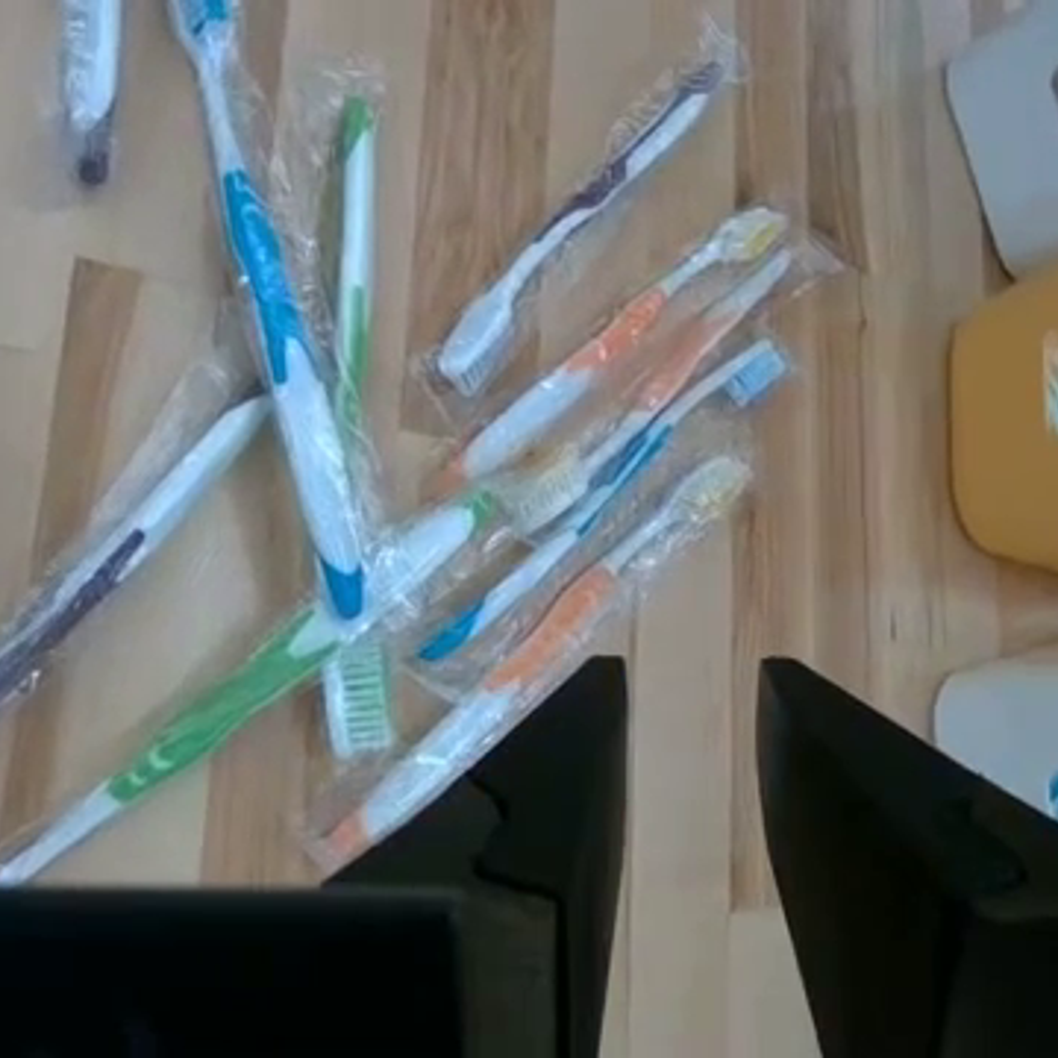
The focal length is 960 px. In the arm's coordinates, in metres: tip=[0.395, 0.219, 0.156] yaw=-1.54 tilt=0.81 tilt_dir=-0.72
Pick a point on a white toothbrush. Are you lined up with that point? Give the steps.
White toothbrush: at (474, 351)
Going straight down, the gripper lands at: (271, 710)
Gap right in the image: about 0.051 m
Gap up in the image: about 0.103 m
Image right, in the arm's axes = (cos(yaw), sin(yaw)) = (cos(-1.54), sin(-1.54)) = (0.031, -1.000)
Image up, in the arm's axes = (-sin(yaw), cos(yaw)) = (1.000, 0.031)
Move = gap right * image right + gap up * image up = 0.051 * (0.031, -1.000) + 0.103 * (1.000, 0.031) = (0.105, -0.048) m
New position = tip + move = (0.395, 0.219) + (0.105, -0.048) = (0.500, 0.171) m
Distance to move = sqrt(0.105^2 + (-0.048)^2) = 0.115 m
Lined up (within 0.02 m)? 0.115 >= 0.02, so no
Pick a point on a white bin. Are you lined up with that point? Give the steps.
White bin: at (1030, 730)
Going straight down, the gripper lands at: (271, 710)
Gap right in the image: about 0.285 m
Gap up in the image: about -0.006 m
Image right, in the arm's axes = (cos(yaw), sin(yaw)) = (cos(-1.54), sin(-1.54)) = (0.031, -1.000)
Image up, in the arm's axes = (-sin(yaw), cos(yaw)) = (1.000, 0.031)
Move = gap right * image right + gap up * image up = 0.285 * (0.031, -1.000) + (-0.006) * (1.000, 0.031) = (0.003, -0.285) m
New position = tip + move = (0.395, 0.219) + (0.003, -0.285) = (0.398, -0.066) m
Distance to move = sqrt(0.003^2 + (-0.285)^2) = 0.285 m
Lined up (within 0.02 m)? 0.285 >= 0.02, so no
